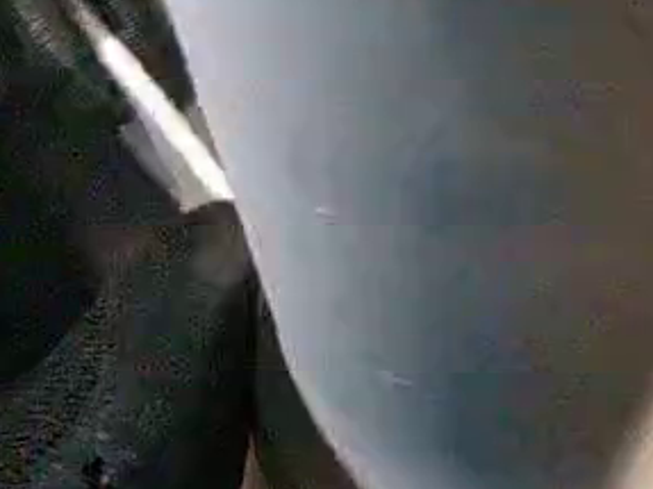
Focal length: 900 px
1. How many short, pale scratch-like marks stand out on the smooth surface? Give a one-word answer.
Two
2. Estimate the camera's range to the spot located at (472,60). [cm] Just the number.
4.7
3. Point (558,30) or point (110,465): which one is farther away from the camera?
point (110,465)
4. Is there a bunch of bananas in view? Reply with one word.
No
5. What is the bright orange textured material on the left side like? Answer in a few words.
It's dark, nearly black, not orange.
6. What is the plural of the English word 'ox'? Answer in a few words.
The plural is 'oxen'.
